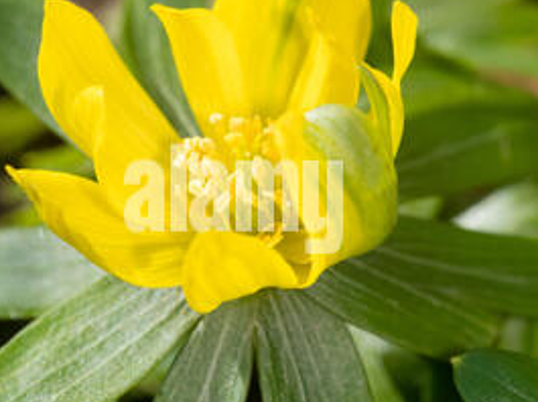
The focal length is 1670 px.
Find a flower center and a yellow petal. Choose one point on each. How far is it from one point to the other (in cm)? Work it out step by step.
Flower center: pixel (234, 175), depth ≈ 12.5 cm
Yellow petal: pixel (102, 230), depth ≈ 11.7 cm
Difference in the image plane ≈ 1.0 cm
Depth difference = 12.5 - 11.7 = 0.8 cm
Total distance = sqrt(difference in the image plane^2 + depth difference^2) = sqrt(1.0^2 + 0.8^2) = 1.3 cm
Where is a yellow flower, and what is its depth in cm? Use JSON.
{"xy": [244, 114], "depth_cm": 13.1}
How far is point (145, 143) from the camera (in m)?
0.128
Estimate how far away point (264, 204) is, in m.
0.124
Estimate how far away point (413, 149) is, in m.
0.138
